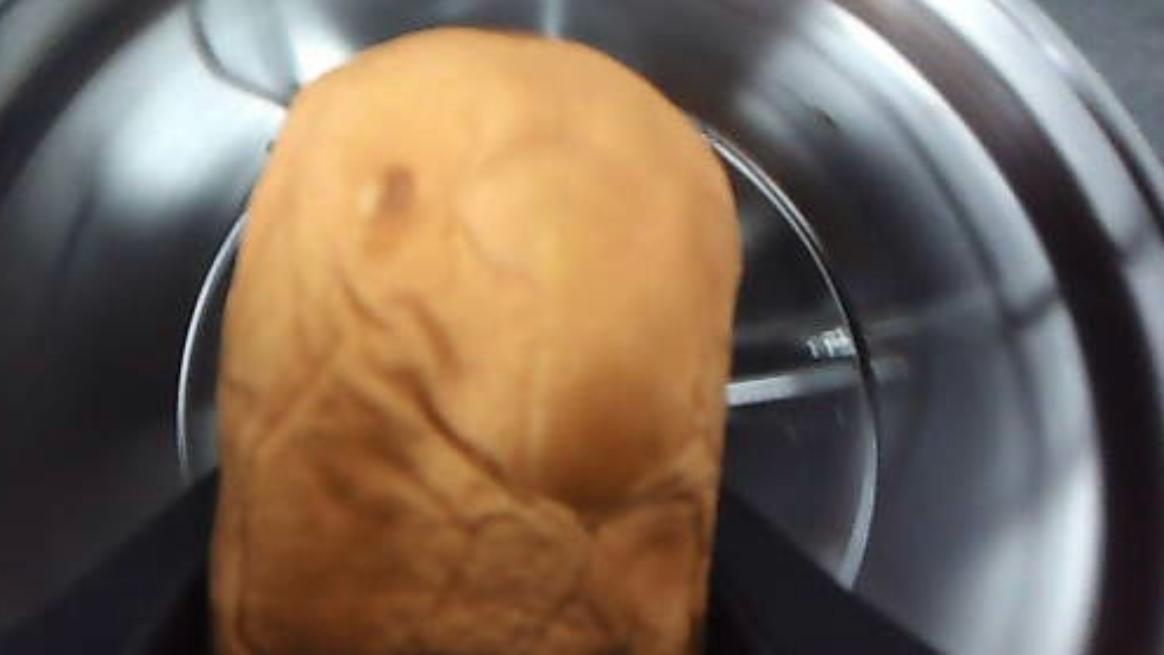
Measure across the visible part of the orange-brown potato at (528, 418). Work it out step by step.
Physical size ≈ 4.2 cm
Edges: (219, 398), (722, 431)
Size in the image = √((722 − 219)² + (431 − 398)²) = 504 px
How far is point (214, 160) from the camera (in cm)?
13.9
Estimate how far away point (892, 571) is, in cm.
13.0
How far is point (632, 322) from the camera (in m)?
0.082
